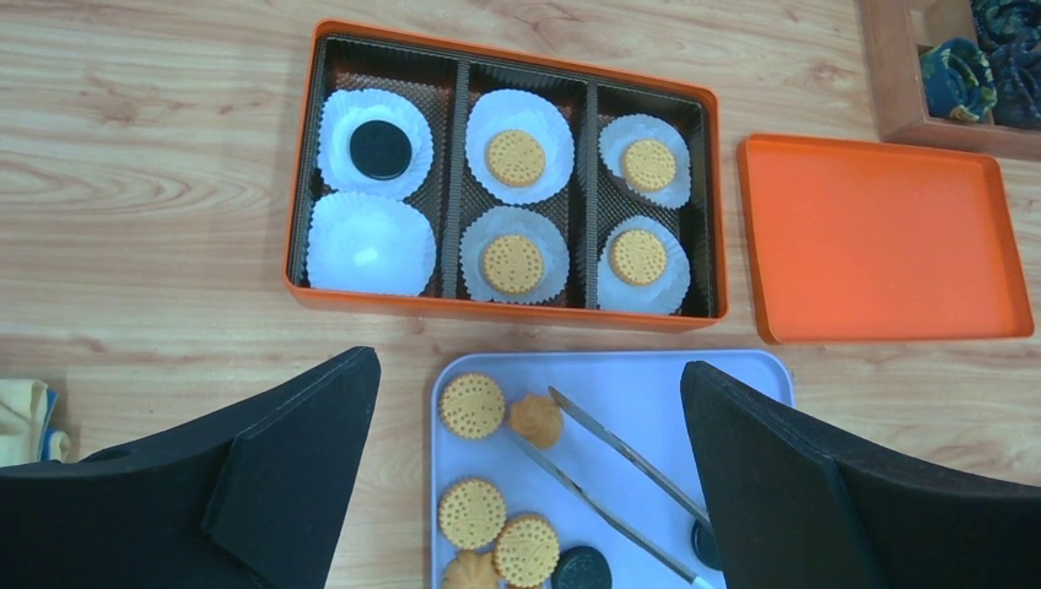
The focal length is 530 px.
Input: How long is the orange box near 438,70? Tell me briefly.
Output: 323 millimeters, roughly.
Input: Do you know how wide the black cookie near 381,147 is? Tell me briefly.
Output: 45 millimeters or so.
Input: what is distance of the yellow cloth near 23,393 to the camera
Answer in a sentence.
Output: I'd say 311 millimeters.
